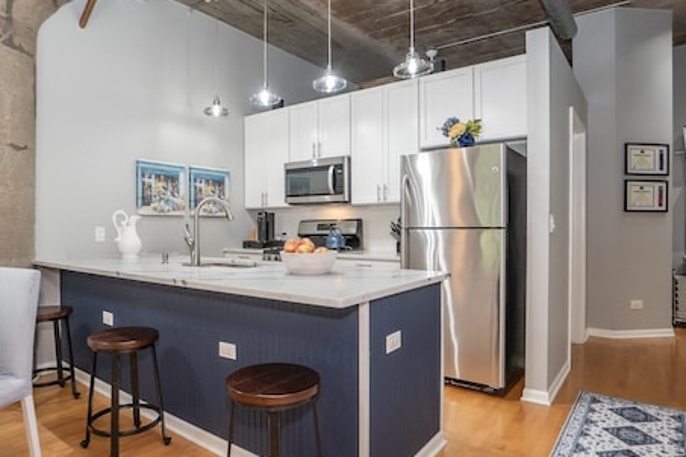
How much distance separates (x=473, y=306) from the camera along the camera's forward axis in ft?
10.7

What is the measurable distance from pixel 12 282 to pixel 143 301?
74cm

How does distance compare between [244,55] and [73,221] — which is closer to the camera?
[73,221]

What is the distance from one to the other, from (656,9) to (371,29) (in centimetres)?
279

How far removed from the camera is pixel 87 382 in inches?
125

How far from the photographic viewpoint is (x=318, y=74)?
6.06 meters

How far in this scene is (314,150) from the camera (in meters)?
4.52

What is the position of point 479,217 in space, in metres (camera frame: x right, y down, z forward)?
(0.90, -0.08, 3.20)

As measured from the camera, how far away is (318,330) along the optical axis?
76.9 inches

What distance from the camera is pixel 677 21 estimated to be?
5.21 m

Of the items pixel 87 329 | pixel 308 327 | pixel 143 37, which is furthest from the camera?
pixel 143 37

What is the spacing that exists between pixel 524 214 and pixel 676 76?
13.3 feet

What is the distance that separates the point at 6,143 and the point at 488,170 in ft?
10.7

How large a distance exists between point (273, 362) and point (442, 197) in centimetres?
182

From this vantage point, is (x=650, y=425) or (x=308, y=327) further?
(x=650, y=425)

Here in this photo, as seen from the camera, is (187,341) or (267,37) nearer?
(187,341)

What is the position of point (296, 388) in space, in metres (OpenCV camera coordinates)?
(-0.17, 0.57, 1.63)

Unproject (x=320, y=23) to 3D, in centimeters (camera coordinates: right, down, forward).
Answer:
(-25, -212, 469)

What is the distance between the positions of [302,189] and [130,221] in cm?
170

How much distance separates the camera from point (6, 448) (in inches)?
88.5

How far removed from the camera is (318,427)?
1923 millimetres

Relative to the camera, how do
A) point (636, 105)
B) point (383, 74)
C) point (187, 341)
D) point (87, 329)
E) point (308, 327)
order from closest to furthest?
point (308, 327) < point (187, 341) < point (87, 329) < point (636, 105) < point (383, 74)

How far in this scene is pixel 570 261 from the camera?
3943 millimetres
